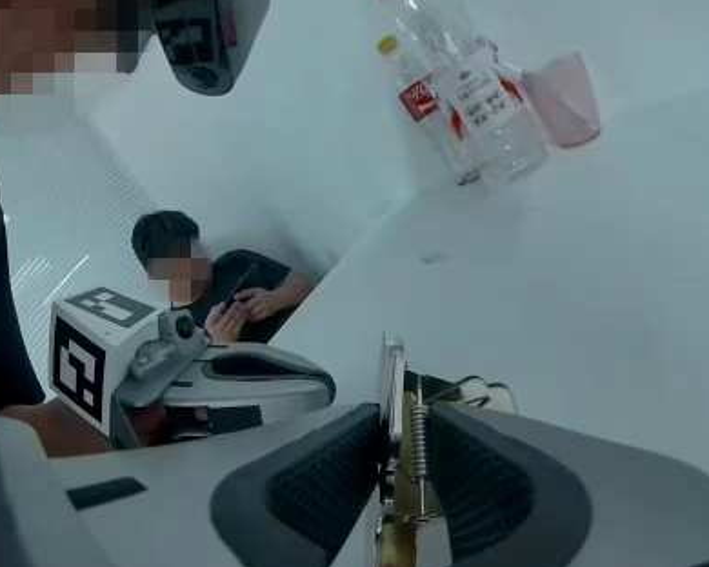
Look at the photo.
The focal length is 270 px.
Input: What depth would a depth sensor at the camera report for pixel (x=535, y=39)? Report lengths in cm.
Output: 25.3 centimetres
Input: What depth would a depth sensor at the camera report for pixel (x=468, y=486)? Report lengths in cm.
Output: 7.0 centimetres
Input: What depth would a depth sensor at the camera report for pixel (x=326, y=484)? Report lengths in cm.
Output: 7.4 centimetres
